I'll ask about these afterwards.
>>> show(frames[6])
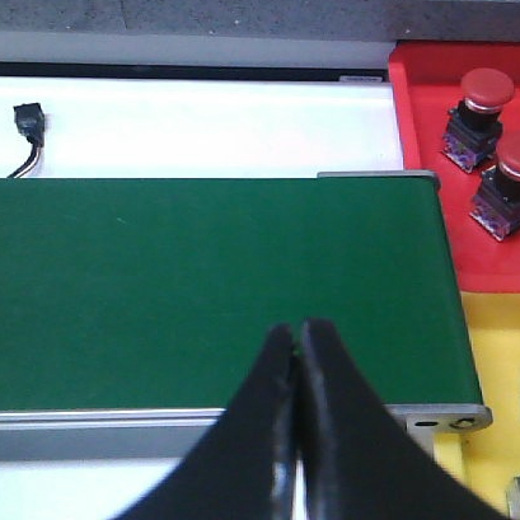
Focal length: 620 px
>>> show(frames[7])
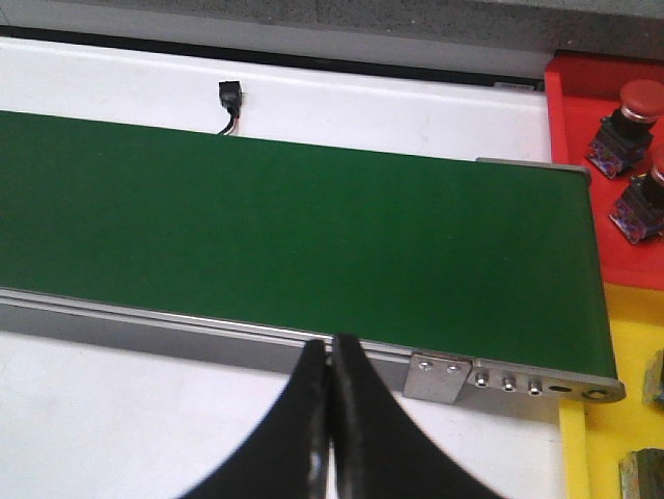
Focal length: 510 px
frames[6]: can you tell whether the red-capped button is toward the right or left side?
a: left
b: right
b
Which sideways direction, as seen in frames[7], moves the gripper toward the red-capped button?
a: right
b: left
a
